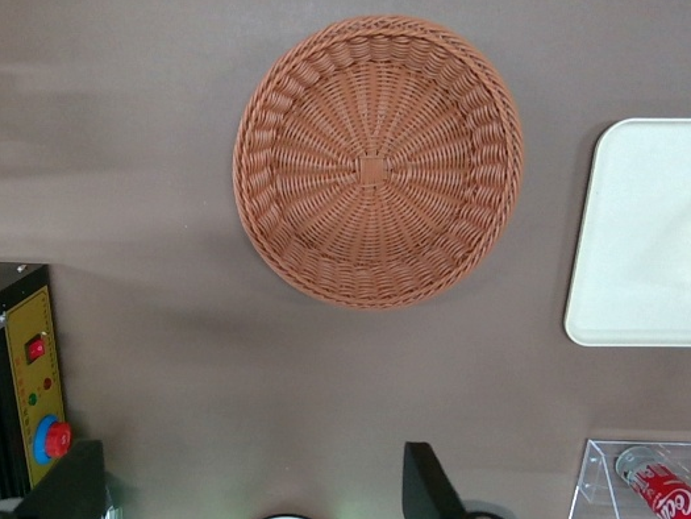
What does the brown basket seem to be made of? woven wicker or rattan
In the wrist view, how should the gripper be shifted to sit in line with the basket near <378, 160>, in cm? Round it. right 10 cm and up 12 cm
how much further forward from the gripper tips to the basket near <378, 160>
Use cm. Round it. 42 cm
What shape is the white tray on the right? rectangular with rounded corners
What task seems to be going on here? can't tell; no clear task is visible
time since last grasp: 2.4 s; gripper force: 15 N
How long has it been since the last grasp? 2.4 s
